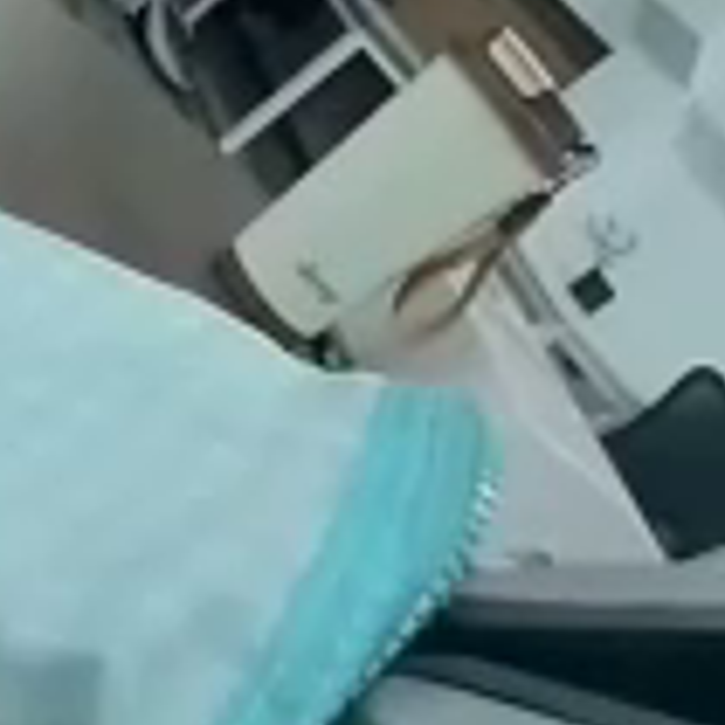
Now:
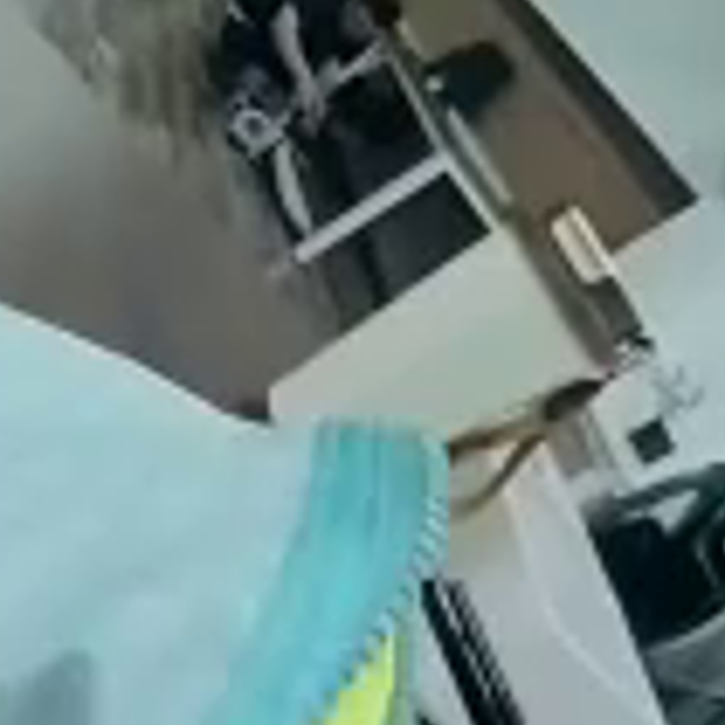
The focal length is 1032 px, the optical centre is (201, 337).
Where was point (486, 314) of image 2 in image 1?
[430, 144]
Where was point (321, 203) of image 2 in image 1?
[238, 97]
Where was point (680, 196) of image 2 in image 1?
[594, 50]
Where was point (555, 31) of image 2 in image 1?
out of view
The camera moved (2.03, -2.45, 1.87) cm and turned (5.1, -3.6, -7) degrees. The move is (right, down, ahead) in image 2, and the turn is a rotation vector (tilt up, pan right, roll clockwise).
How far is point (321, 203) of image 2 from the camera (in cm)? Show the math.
In image 1: (238, 97)
Lens distortion: small
Without the rotation = (238, 97) rotated by (-5.1, 3.6, 7) degrees = (325, 201)
Shift in x = 325 - 321 = 4 px, too small to triangulate
Depth ≈ 436.4 cm
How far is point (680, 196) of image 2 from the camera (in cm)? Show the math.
In image 1: (594, 50)
Lens distortion: too large to triangulate
Depth ≈ 368.9 cm
